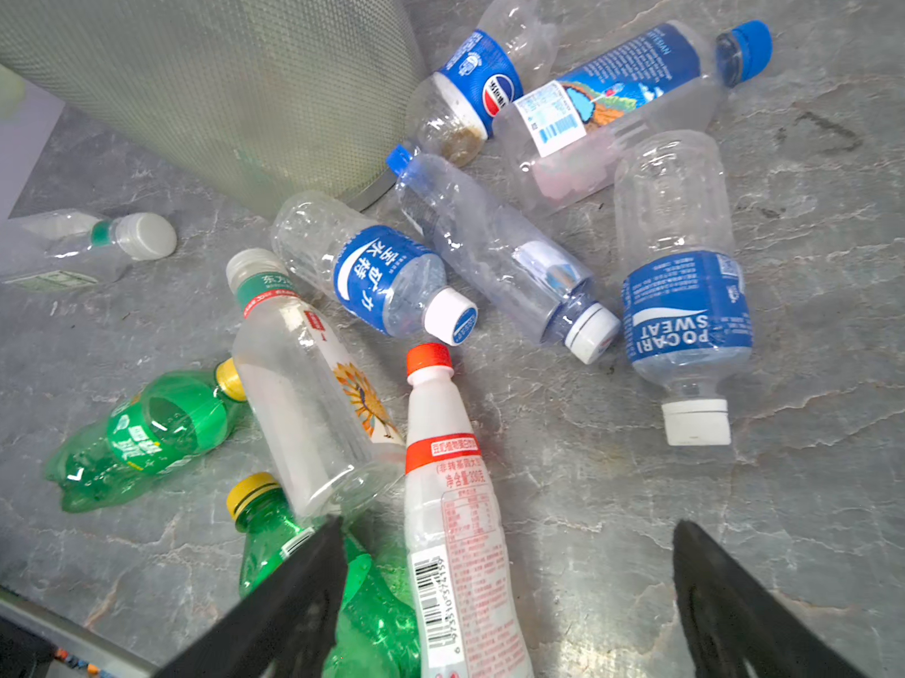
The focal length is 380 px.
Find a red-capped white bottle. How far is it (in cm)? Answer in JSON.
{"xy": [458, 556], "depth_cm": 19.3}
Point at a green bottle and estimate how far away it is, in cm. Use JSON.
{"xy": [179, 417], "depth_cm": 26.6}
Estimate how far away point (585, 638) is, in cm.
21.5
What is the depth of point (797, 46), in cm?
27.8
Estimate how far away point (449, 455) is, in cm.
21.8
